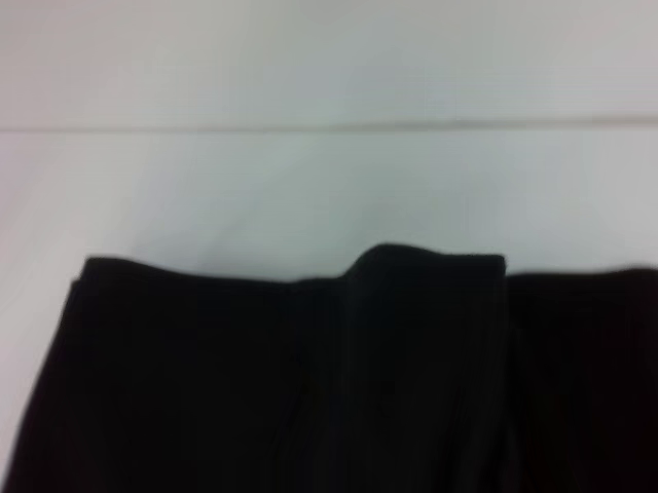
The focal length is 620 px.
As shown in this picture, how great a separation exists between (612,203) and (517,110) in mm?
75

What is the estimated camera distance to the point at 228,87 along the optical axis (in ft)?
1.44

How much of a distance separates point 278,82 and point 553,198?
21.0 cm

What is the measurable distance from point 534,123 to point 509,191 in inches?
1.64

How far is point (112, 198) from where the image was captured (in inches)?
16.77

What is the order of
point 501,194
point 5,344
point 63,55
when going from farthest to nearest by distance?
point 63,55
point 5,344
point 501,194

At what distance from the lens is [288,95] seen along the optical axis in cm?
40.6

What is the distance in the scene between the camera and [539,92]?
1.054 feet

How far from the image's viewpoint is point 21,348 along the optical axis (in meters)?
0.38

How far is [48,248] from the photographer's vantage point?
0.43 m

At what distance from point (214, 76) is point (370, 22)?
122 millimetres

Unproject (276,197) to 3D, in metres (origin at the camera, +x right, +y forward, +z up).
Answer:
(-0.035, 0.361, 0.029)

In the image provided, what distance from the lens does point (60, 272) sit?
407 millimetres

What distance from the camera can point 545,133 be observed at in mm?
307

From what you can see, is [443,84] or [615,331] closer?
[615,331]

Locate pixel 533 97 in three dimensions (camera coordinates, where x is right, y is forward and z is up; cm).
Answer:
(10.1, 32.1, 7.8)

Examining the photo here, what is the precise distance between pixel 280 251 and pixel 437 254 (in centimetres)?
9.1

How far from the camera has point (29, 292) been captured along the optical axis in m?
0.41

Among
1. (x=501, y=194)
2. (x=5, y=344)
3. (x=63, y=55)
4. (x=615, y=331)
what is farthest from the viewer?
(x=63, y=55)

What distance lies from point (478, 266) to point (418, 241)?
0.04 m

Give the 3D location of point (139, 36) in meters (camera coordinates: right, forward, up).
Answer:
(-0.166, 0.532, 0.180)

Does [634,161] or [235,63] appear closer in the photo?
[634,161]

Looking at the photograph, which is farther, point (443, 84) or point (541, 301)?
point (443, 84)
